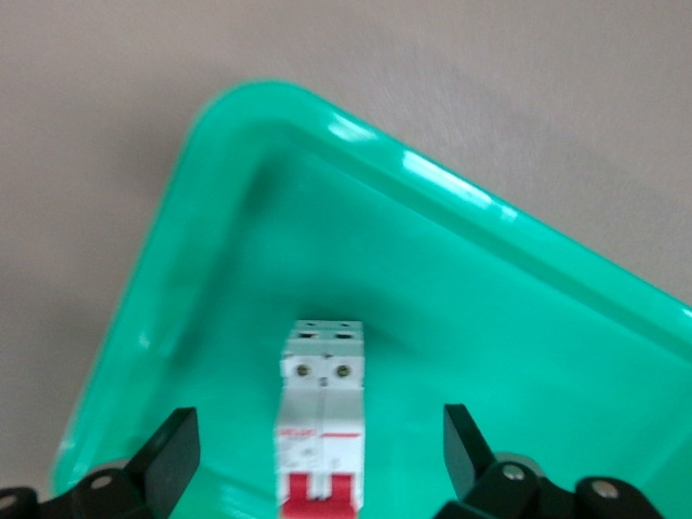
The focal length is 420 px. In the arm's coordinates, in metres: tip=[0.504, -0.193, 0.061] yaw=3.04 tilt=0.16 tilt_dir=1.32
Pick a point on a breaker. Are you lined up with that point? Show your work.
Breaker: at (321, 431)
Where the gripper would land: (322, 400)
Gap right in the picture ≈ 0.000 m
Gap up in the picture ≈ -0.008 m
Picture right, in the arm's axes = (cos(yaw), sin(yaw)) = (cos(3.04), sin(3.04)) = (-0.995, 0.101)
Picture up, in the arm's axes = (-sin(yaw), cos(yaw)) = (-0.101, -0.995)
Move = gap right * picture right + gap up * picture up = 0.000 * (-0.995, 0.101) + (-0.008) * (-0.101, -0.995) = (0.001, 0.008) m
New position = tip + move = (0.504, -0.193) + (0.001, 0.008) = (0.505, -0.185) m
Distance to move = sqrt(0.001^2 + 0.008^2) = 0.008 m
Lined up (within 0.02 m)? 0.008 < 0.02, so yes
